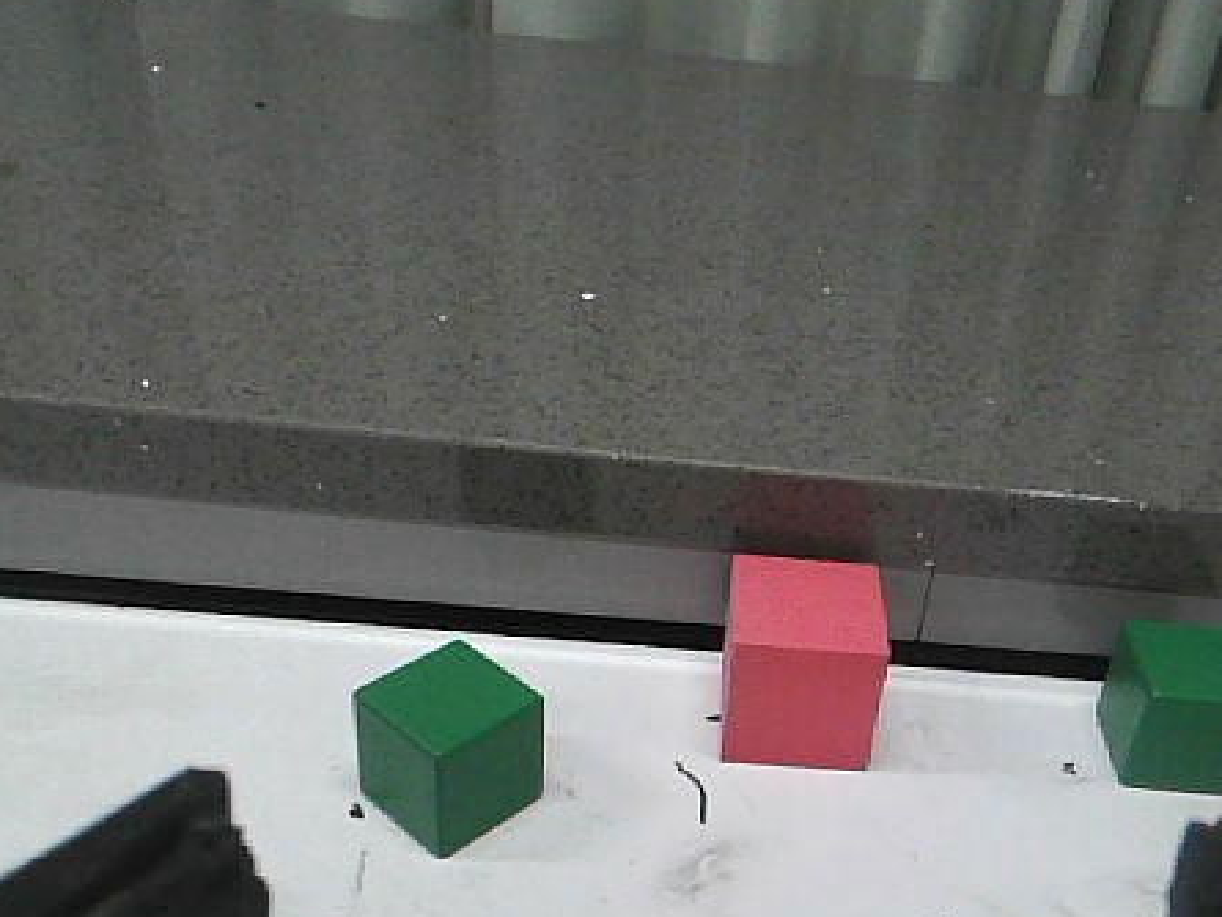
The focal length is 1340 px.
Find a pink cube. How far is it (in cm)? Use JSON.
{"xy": [808, 649], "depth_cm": 49.7}
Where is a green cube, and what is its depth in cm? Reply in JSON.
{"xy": [448, 731], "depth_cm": 45.8}
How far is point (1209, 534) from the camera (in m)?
0.548
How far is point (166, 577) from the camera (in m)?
0.575
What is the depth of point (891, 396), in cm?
59.6
